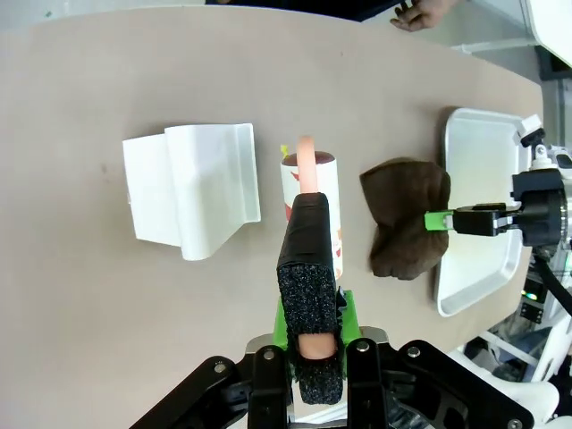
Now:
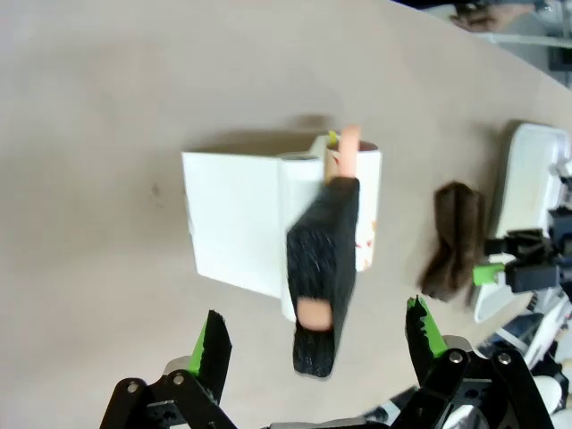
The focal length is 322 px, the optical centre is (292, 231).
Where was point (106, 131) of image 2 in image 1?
[71, 126]
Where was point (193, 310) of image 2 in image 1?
[135, 271]
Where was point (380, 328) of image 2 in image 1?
hidden
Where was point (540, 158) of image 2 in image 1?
[498, 147]
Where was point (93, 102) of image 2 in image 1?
[63, 106]
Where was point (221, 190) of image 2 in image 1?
[143, 163]
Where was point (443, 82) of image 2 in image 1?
[356, 74]
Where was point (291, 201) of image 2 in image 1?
[173, 154]
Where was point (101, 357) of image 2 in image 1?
[62, 310]
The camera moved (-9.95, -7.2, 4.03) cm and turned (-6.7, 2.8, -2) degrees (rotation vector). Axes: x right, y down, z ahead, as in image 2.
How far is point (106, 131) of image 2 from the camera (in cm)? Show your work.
Match in image 1: (71, 126)
Lens distortion: too large to triangulate
Depth by eye ≈ 19.4 cm
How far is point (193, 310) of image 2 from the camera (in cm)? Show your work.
Match in image 1: (135, 271)
Lens distortion: too large to triangulate
Depth by eye ≈ 27.8 cm
